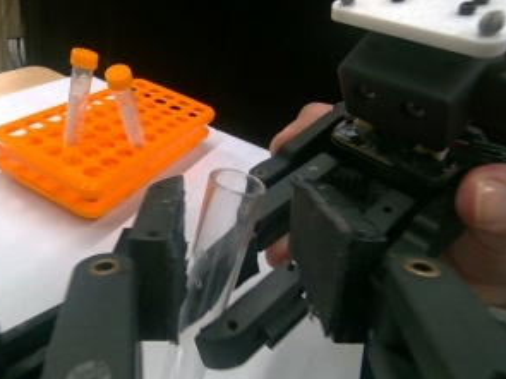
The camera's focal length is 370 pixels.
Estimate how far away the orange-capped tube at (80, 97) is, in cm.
32.0
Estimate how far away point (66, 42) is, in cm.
133.9
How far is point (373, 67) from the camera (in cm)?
12.2
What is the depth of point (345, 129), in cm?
15.4
